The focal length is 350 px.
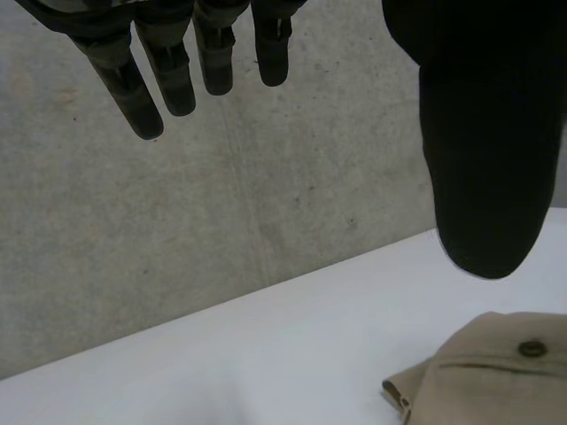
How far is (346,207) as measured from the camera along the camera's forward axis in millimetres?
740

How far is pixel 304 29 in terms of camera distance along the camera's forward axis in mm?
674

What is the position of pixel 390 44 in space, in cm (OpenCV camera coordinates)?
(22.8, -36.8, 74.4)

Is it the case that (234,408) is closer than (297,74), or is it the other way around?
(234,408)

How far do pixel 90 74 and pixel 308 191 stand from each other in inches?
16.91

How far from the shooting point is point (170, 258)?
62.1 cm

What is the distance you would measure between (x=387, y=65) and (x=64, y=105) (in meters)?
0.623

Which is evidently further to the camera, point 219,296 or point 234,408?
point 219,296

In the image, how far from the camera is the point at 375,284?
60.4 cm

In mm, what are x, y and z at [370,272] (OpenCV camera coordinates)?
(163, 107, 656)

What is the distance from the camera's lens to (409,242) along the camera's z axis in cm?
77.0

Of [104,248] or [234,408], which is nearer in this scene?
[234,408]

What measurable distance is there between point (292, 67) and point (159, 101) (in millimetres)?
259

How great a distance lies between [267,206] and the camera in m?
0.678

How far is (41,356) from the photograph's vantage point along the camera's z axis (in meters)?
0.560

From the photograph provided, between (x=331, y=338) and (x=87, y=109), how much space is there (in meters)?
0.518

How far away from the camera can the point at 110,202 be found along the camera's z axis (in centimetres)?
58.0

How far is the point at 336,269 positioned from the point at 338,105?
0.336 m

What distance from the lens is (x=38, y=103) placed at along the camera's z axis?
53.3 cm

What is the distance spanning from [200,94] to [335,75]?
0.906 ft

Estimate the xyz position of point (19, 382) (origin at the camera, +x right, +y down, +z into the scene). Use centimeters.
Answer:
(-39.9, 25.3, 52.1)
